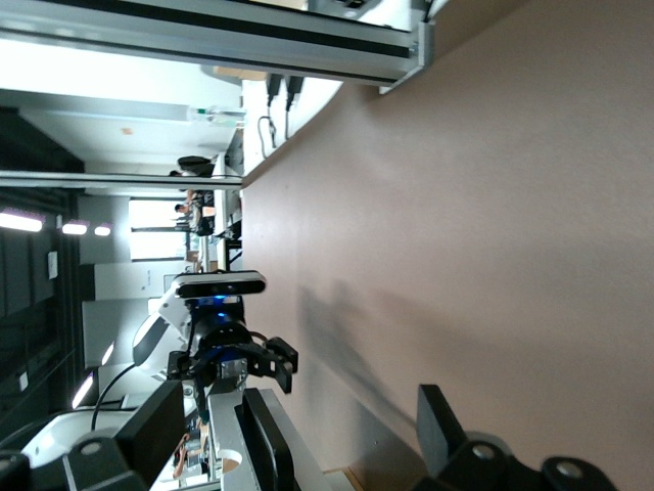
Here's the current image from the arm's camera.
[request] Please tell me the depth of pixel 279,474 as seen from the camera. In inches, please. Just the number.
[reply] 10.9
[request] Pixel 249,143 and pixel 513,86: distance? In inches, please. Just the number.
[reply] 48.4
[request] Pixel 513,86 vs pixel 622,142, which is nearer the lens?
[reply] pixel 622,142
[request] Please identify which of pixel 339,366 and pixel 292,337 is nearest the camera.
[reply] pixel 339,366
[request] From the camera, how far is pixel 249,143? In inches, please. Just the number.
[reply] 54.9
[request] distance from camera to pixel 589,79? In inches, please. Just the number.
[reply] 8.4
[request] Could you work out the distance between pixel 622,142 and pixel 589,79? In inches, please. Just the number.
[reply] 1.7
